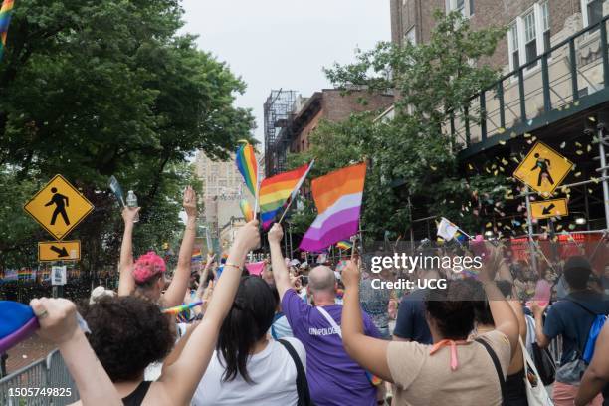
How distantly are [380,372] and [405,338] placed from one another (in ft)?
7.78

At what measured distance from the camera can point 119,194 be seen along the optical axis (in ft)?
18.6

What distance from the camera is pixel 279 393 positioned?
2904mm

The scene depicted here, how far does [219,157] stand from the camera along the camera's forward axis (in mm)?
24859

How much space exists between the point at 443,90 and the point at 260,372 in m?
14.5

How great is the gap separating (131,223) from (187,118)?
60.8 ft

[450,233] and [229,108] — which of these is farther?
[229,108]

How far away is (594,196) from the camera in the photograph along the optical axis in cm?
1434

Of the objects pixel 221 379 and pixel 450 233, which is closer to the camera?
pixel 221 379

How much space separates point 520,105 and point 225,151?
12.6 meters

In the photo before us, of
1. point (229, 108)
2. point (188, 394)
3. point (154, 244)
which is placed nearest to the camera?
point (188, 394)

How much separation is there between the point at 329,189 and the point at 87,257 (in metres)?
20.6

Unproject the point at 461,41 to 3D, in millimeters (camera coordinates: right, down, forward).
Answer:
(4263, -4398, 16516)

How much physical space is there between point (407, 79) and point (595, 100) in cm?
581

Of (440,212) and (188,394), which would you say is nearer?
(188,394)

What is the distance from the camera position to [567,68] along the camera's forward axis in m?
15.2

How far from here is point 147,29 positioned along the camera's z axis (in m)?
16.9

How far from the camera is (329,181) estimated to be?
15.1ft

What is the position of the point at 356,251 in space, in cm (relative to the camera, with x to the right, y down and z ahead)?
(39, 36, 457)

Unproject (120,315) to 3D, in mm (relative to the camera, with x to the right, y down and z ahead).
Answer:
(-661, 407, 2188)

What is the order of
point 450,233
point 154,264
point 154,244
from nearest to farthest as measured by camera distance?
point 154,264 < point 450,233 < point 154,244

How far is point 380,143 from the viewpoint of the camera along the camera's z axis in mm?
17641

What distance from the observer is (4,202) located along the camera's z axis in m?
16.3
